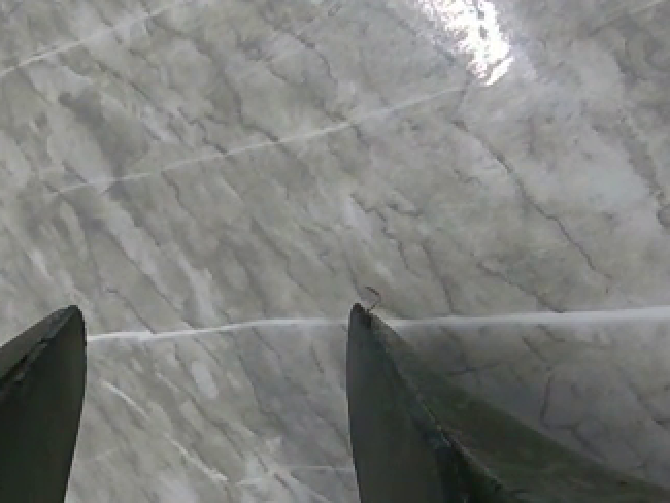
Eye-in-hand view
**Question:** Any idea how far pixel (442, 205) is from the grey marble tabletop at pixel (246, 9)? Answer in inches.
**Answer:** Around 2.3 inches.

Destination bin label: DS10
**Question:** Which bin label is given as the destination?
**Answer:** The destination bin label is DS10.

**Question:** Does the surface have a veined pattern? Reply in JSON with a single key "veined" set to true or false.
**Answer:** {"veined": true}

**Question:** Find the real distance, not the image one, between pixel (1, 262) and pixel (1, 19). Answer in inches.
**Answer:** Around 2.8 inches.

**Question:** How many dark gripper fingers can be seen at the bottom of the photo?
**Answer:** Two dark gripper fingers can be seen.

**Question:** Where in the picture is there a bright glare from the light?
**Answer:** Near the top, right of centre

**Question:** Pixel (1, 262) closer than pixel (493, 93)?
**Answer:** No.

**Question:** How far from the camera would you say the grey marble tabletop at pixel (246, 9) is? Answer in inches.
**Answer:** Around 6.5 inches.

